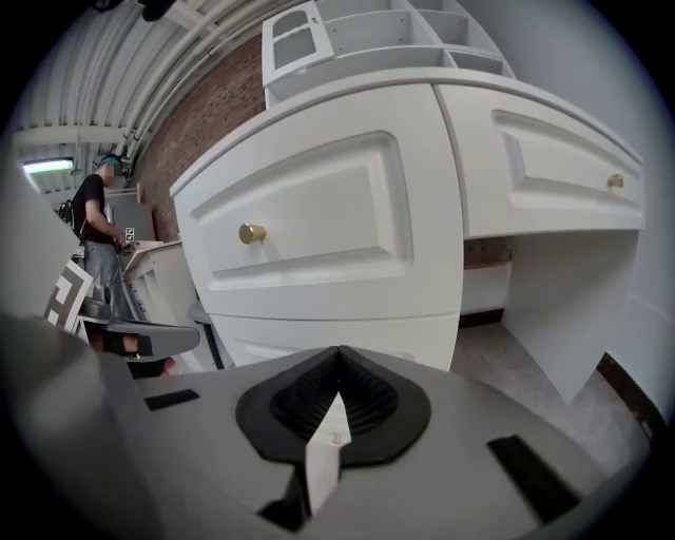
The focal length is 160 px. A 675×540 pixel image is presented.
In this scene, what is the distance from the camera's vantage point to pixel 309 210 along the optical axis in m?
0.144

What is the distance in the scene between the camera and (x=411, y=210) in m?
0.121

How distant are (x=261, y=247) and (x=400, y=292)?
6.08 inches

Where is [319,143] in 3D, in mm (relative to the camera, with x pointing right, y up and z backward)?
(-18, 113, -122)

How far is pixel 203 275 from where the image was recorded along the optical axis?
214mm

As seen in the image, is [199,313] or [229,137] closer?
[229,137]

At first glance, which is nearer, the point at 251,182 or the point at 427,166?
the point at 427,166

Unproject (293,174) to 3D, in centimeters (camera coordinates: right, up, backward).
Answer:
(-4.4, 9.1, -13.9)

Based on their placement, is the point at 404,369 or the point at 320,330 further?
the point at 320,330

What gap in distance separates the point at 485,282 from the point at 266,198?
966 mm

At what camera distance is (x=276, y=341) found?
208 mm

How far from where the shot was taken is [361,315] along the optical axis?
161mm

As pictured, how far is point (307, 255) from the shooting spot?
0.157m

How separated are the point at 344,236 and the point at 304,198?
5.3cm

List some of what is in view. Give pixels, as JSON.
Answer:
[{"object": "person", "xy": [98, 227]}]

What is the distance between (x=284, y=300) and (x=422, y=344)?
166 mm

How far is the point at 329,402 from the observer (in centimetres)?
9.0

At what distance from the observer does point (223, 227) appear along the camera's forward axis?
0.176 metres
